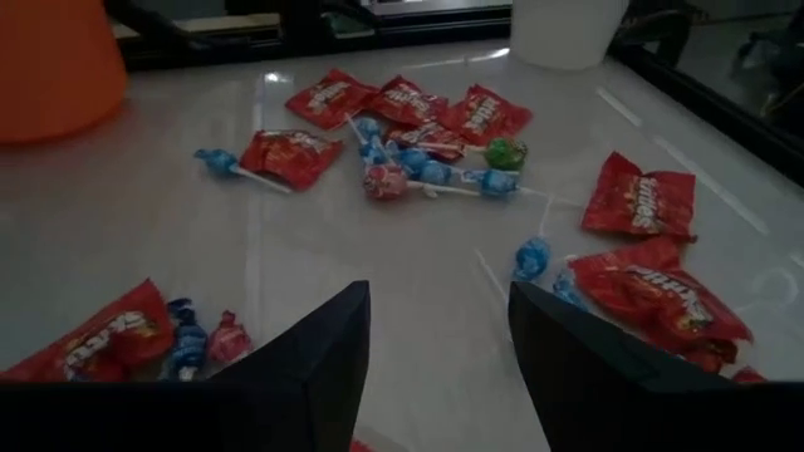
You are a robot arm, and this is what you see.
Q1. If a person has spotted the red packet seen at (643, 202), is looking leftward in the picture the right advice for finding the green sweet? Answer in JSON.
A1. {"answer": "yes"}

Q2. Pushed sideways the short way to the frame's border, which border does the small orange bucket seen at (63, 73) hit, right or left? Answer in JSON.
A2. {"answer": "left"}

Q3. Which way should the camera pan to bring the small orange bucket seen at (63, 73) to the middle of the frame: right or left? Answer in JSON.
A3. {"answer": "left"}

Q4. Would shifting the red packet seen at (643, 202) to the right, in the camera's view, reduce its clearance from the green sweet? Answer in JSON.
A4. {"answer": "no"}

